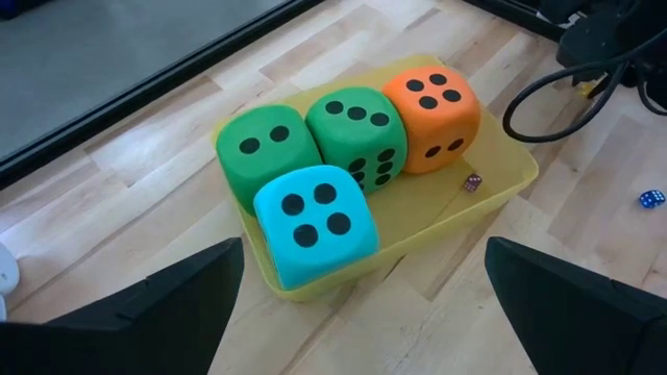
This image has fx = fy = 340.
The width across the teal die near x=314, y=223 works out to 7.7 cm.
In the real scene, the teal die near x=314, y=223 and the orange-red die near x=433, y=108 are separated by 15.7 cm, point to point.
In this photo, of the teal die near x=314, y=223 and the tiny red die near x=471, y=181, the more distant one is the tiny red die.
